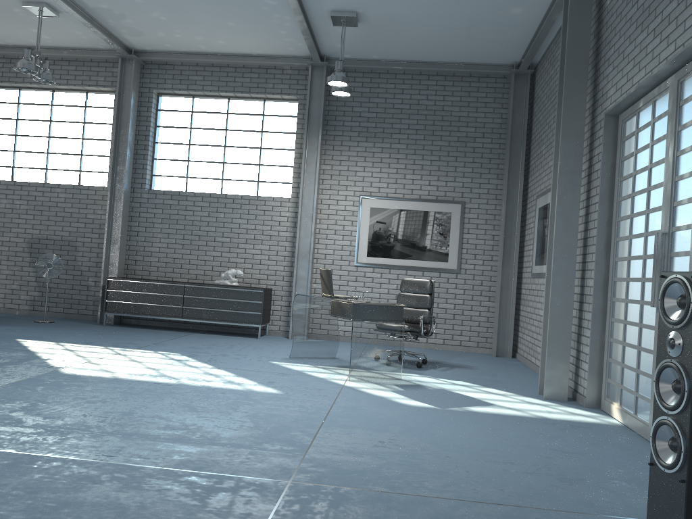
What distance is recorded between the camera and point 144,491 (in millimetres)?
2518

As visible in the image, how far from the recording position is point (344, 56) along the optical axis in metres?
8.38

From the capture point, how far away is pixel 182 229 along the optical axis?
8839 millimetres

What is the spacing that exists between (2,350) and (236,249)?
3.59 metres

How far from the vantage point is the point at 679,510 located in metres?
1.51

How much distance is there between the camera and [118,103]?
28.6ft

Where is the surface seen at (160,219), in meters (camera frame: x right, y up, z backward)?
(-2.75, 0.59, -8.88)

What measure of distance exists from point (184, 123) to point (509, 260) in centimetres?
520

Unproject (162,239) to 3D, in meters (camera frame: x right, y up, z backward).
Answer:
(-2.71, 0.29, -8.86)

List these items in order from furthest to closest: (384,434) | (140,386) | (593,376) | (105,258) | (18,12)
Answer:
(105,258) → (18,12) → (593,376) → (140,386) → (384,434)

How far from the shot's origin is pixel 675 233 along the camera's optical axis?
3.86m

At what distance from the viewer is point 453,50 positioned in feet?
25.8

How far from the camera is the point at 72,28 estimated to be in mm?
8061

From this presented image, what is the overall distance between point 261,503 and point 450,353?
19.5ft

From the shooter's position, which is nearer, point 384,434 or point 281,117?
point 384,434

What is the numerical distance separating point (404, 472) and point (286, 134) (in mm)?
6719

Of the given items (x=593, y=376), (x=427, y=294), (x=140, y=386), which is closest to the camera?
(x=140, y=386)

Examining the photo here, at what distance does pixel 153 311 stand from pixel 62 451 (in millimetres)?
5506

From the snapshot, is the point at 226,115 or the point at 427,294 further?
the point at 226,115

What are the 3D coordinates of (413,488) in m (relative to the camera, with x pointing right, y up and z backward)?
(0.32, -1.07, -2.79)

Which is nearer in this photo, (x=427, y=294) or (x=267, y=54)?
(x=427, y=294)

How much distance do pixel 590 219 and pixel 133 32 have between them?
20.8 ft

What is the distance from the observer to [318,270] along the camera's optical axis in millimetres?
8631
